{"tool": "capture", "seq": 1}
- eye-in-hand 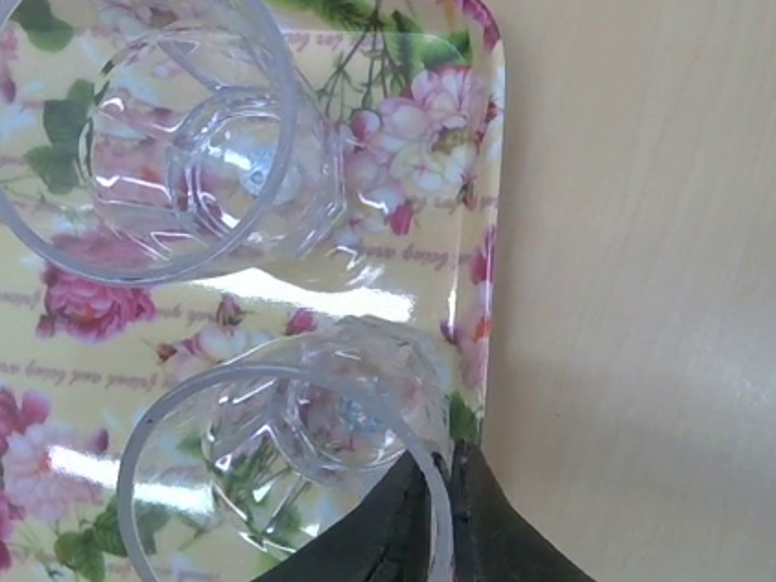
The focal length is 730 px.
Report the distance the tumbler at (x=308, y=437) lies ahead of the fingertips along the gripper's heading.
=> Approximately 1.5 in.
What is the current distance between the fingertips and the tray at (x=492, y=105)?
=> Something like 3.7 in.
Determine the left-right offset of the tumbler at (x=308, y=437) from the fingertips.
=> It's 1.6 in to the left.
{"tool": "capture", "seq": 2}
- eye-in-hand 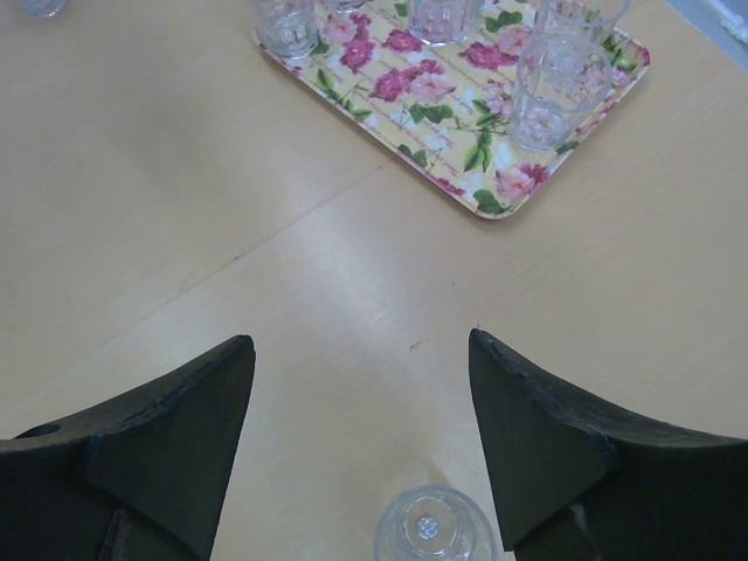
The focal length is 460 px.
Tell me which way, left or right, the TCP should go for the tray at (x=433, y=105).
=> Right for the tray at (x=433, y=105).
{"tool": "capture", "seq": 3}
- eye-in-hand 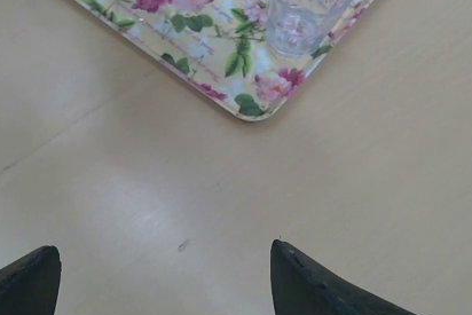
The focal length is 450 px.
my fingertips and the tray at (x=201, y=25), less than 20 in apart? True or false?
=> true
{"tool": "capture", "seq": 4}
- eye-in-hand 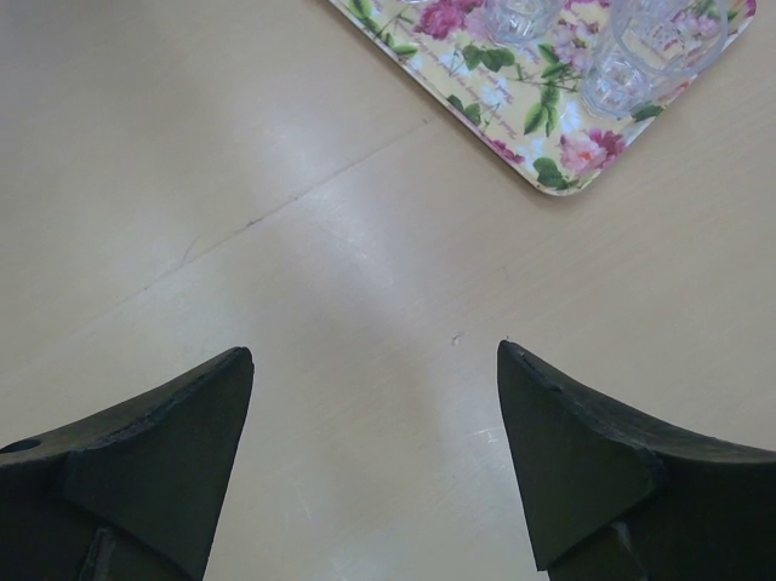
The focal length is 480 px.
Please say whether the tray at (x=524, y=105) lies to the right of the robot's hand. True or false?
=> true
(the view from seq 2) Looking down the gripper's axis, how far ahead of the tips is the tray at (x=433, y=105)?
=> 11.4 in from the fingertips.
